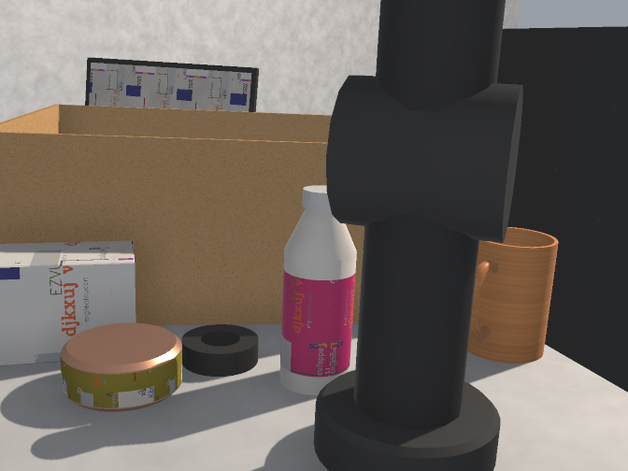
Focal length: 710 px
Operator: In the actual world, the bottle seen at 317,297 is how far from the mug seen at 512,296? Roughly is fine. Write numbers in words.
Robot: Seven inches
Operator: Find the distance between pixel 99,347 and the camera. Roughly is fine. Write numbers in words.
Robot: Twenty inches
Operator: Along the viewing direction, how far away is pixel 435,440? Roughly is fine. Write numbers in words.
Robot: Sixteen inches
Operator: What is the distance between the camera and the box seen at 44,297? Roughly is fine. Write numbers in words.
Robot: Twenty-two inches
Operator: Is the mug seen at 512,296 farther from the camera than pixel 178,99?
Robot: No
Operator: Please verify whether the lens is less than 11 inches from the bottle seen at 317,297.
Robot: No
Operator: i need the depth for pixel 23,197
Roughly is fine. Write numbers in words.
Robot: Twenty-four inches
